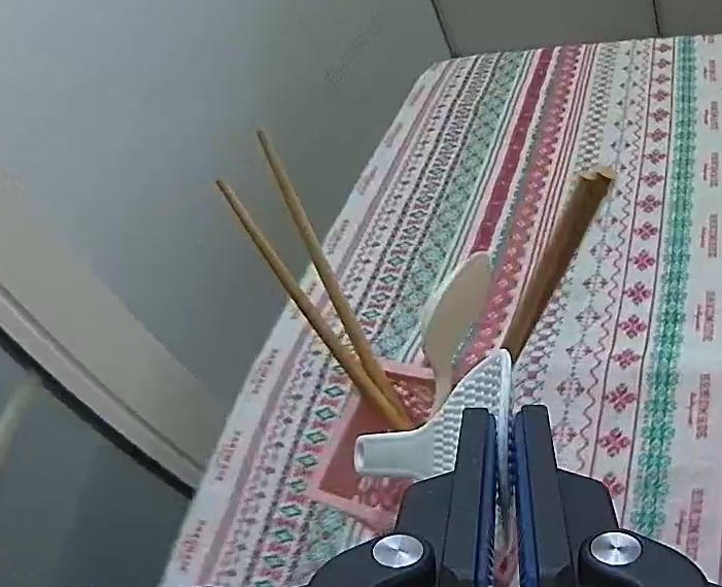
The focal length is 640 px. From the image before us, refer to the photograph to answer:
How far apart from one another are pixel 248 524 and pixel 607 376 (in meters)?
0.254

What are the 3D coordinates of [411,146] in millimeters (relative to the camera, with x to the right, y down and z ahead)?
(47, -143, 611)

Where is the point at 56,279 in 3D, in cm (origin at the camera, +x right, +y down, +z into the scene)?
(-21.8, -0.7, 41.3)

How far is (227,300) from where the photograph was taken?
736mm

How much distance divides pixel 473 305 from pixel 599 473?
0.456 feet

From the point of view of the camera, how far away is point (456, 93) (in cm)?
64.0

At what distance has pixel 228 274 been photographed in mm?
734

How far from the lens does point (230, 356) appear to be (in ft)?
2.428

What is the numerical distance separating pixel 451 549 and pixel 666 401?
298mm

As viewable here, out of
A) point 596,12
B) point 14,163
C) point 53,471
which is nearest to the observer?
point 53,471

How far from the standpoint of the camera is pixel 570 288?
0.422 meters

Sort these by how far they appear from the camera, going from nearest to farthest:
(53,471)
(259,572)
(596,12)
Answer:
(259,572) < (53,471) < (596,12)

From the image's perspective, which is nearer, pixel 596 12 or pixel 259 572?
pixel 259 572

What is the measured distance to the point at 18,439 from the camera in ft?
1.297

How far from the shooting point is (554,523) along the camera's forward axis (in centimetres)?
8.5

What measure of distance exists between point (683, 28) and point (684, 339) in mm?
808

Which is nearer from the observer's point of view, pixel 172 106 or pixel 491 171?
pixel 491 171

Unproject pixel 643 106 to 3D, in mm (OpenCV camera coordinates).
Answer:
(248, -169, 510)

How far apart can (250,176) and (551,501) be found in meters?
0.708

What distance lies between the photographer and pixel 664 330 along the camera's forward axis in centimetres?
36.8

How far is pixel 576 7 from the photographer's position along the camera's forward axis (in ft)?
3.205

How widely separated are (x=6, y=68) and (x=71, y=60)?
0.073 m

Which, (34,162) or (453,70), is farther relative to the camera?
(453,70)
